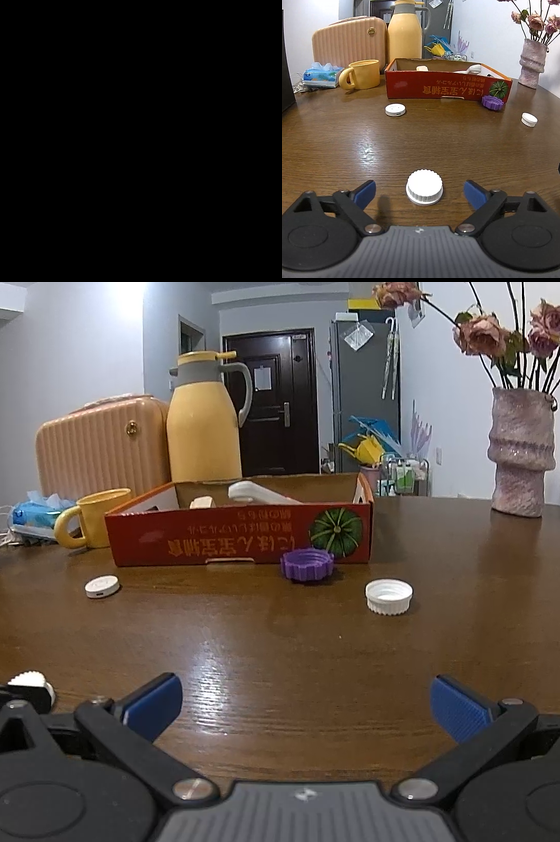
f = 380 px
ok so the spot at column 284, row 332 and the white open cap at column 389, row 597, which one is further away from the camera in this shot The spot at column 284, row 332.
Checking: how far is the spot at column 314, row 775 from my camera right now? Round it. 17 centimeters.
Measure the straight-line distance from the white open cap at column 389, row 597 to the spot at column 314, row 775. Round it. 18 centimeters.
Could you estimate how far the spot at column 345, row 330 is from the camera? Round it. 273 centimeters.
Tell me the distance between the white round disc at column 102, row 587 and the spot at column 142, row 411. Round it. 40 centimeters.
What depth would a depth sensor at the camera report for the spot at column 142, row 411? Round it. 65 centimeters.
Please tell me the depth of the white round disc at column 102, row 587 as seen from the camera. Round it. 39 centimeters.
